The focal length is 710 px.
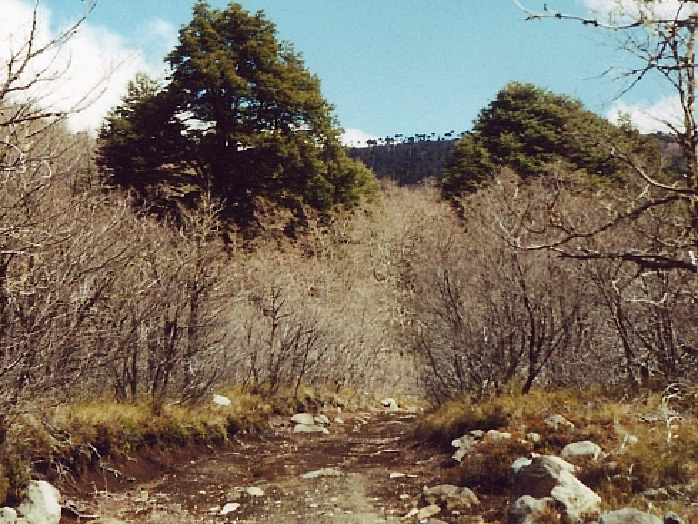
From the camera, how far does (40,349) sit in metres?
8.10

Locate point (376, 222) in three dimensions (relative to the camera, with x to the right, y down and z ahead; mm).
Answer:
(1048, -1558, 28113)

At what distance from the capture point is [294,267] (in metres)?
19.5

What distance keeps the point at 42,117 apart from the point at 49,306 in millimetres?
2515

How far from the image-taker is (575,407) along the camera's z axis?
11.0 metres

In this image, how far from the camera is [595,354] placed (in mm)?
13060

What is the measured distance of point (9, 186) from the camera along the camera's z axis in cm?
799

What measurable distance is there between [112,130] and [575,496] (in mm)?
16970

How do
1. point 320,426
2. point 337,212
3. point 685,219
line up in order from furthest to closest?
1. point 337,212
2. point 320,426
3. point 685,219

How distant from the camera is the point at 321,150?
21945 mm

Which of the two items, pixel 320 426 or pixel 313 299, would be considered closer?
pixel 320 426

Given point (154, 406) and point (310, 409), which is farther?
point (310, 409)

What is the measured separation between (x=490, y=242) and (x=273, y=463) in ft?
19.4

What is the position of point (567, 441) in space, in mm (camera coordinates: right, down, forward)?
(2777, 2295, 9097)

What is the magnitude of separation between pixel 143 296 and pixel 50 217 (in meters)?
3.83

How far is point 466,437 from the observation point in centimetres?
1117

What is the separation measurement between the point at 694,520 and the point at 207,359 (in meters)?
9.62

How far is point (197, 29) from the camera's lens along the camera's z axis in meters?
19.4

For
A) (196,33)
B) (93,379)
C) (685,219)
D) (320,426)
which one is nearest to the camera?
(685,219)

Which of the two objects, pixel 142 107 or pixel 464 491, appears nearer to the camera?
pixel 464 491

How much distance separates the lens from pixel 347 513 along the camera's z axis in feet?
24.6

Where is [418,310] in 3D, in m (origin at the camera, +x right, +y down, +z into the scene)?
(1.51, 1.06, 15.47)

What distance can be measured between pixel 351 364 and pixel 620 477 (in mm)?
15943
